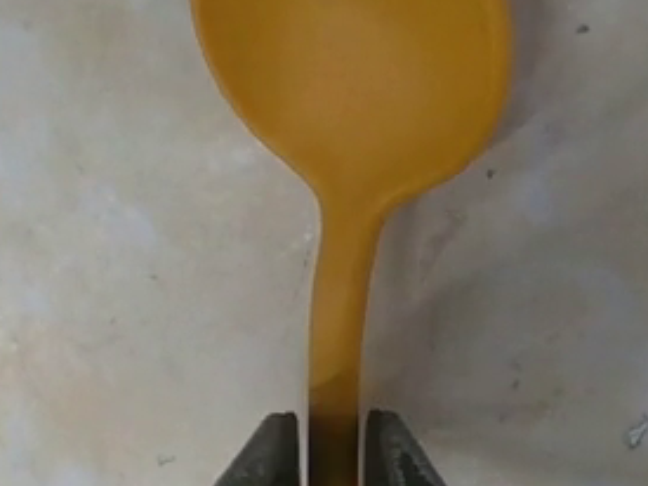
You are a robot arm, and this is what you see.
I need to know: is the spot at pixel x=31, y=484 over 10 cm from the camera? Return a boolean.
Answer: True
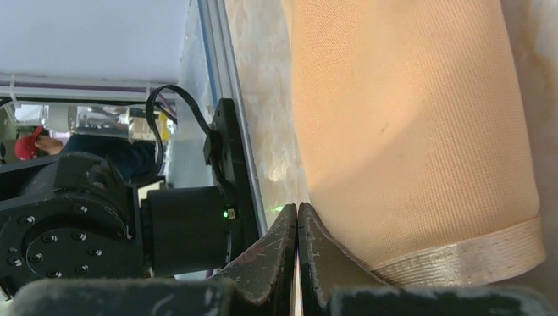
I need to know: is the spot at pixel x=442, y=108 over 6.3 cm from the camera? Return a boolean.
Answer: True
